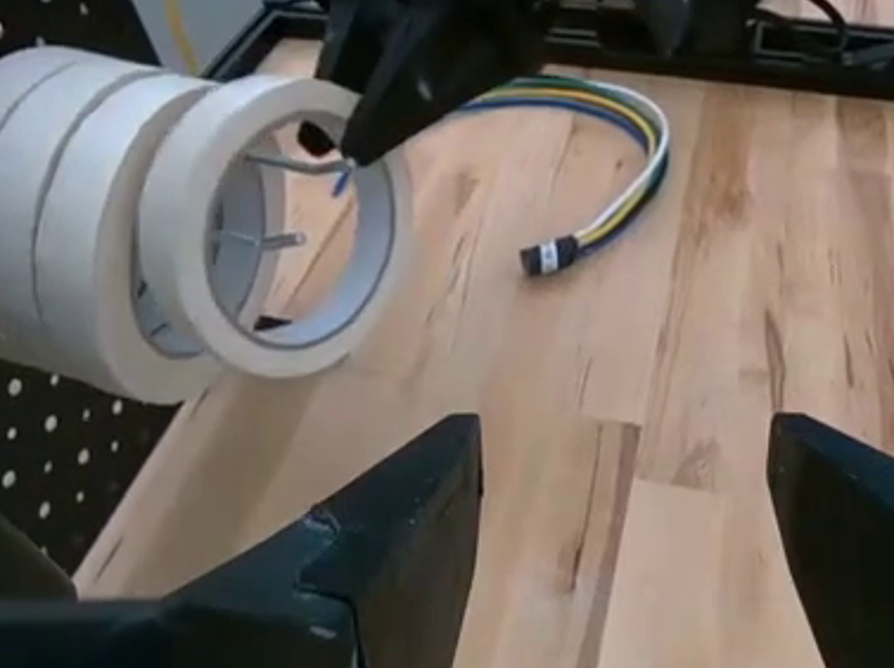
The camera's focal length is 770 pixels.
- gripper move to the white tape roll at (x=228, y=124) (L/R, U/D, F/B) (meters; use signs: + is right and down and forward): (-0.115, -0.032, 0.147)
